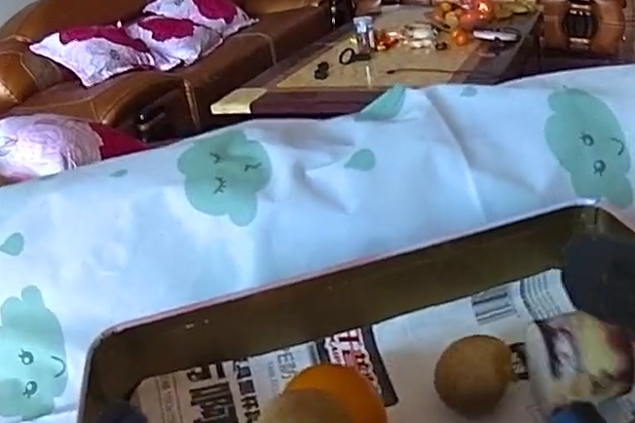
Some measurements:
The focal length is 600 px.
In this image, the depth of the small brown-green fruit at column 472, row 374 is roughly 194 mm.
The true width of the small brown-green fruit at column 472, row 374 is 25 mm.
